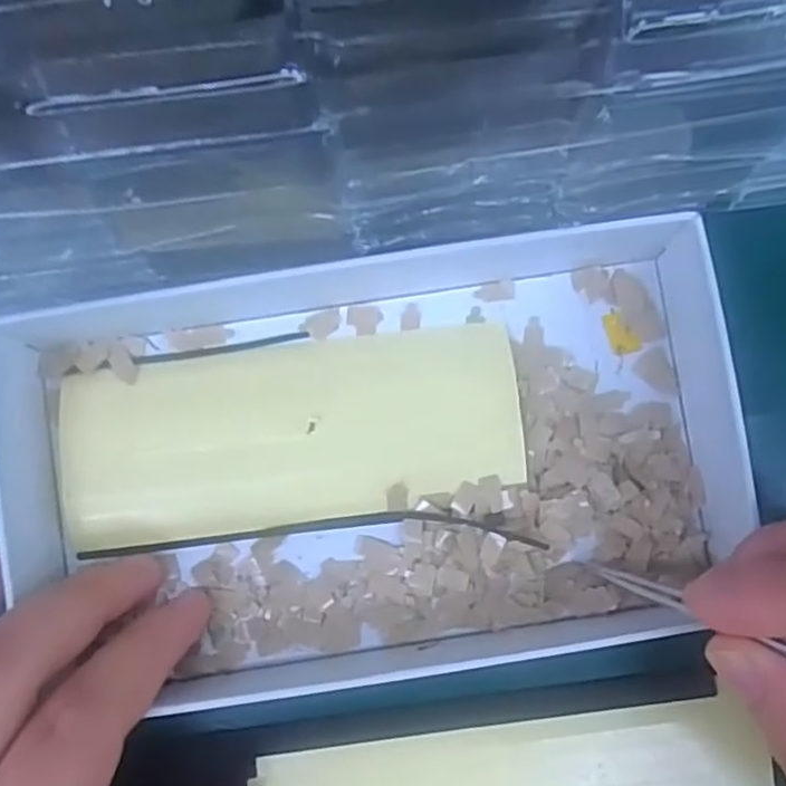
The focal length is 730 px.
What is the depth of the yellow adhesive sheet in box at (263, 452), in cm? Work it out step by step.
Endpoints: (56, 469), (519, 402)
Physical size ≈ 12.2 cm
Size in pixels = √((519 − 56)² + (469 − 402)²) = 468 px
Depth = focal length × physical size ÷ size in pixels = 730 × 12.2 ÷ 468 = 19.0 cm
